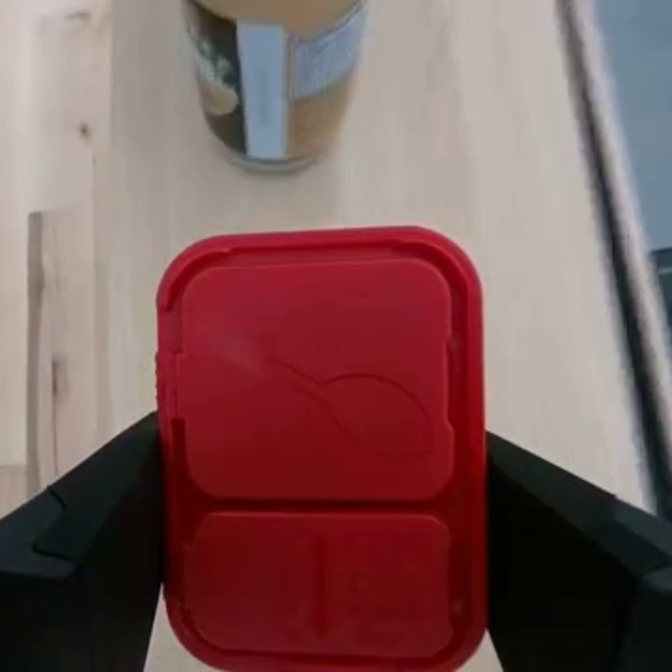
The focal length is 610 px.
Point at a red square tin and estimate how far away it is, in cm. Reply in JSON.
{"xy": [320, 448], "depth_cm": 8.5}
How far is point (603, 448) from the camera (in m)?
0.22
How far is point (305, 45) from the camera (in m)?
0.17
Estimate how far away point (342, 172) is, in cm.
24.8
